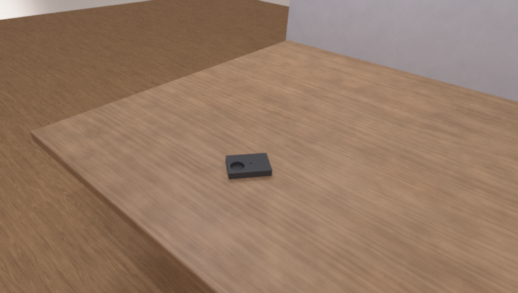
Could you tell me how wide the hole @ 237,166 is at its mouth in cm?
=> 3.0 cm
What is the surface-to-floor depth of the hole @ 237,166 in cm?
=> 0.9 cm
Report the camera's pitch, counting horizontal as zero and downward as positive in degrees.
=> 35 deg
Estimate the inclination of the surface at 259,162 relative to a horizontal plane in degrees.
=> 0 deg
